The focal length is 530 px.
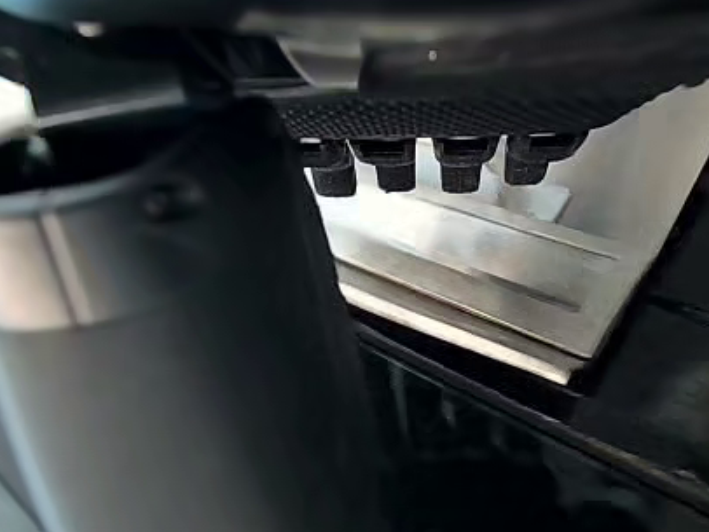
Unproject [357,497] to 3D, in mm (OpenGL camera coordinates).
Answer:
(0, -32, -73)

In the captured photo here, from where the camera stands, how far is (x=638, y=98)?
6.1 centimetres

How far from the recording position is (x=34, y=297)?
0.175 feet

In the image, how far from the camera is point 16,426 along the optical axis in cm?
6.1

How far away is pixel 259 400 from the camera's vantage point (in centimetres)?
6.0

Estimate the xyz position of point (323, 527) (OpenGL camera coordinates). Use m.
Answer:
(-0.004, -0.034, -0.068)

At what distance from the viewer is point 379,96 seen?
61 mm

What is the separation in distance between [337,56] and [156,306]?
0.030 metres

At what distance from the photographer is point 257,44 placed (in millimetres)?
53

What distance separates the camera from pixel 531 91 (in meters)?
0.059

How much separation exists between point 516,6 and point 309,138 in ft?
0.148

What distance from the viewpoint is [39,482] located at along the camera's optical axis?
6.3 centimetres

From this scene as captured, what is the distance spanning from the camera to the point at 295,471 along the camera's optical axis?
0.211 ft

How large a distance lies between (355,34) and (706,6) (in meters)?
0.031

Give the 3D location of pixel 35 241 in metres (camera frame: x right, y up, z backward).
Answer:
(-0.029, 0.002, -0.052)

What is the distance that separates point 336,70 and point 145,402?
0.128 ft

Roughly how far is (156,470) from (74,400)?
0.035ft
